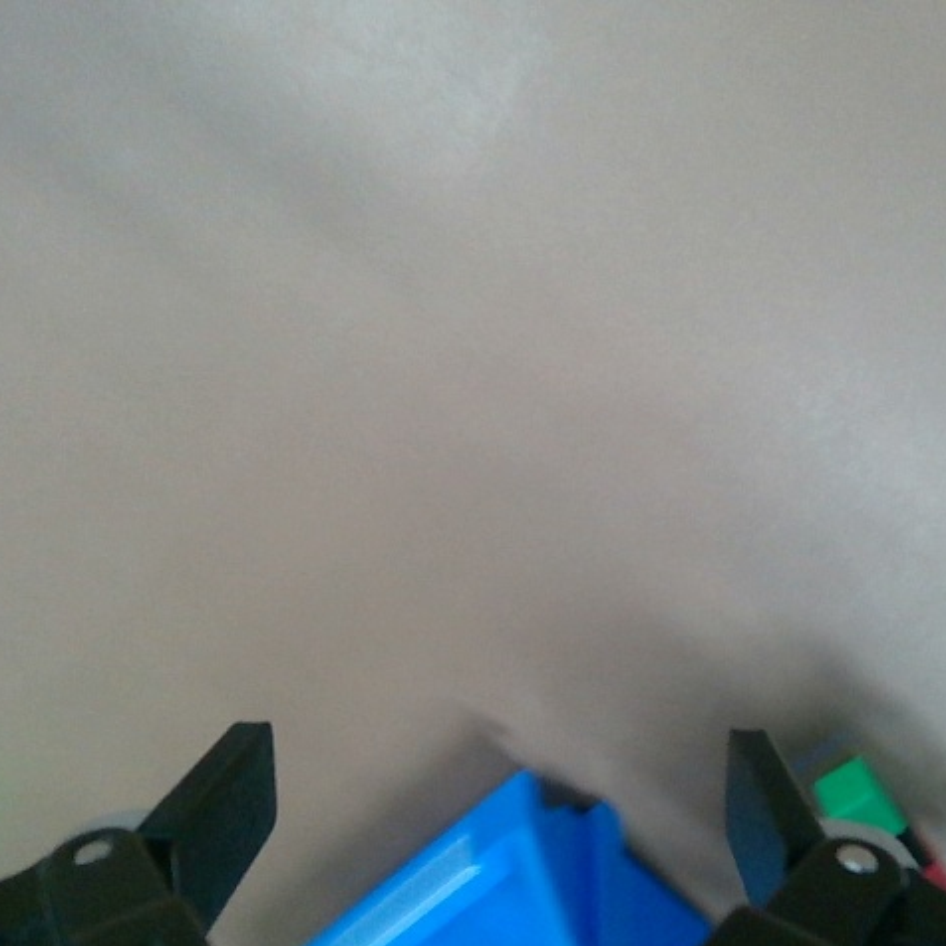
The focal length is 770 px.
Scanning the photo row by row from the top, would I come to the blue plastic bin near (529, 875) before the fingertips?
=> no
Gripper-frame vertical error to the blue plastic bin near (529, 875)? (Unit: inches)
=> down by 6.3
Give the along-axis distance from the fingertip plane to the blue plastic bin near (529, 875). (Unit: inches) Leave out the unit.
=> 8.7
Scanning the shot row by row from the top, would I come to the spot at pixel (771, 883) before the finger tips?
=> no
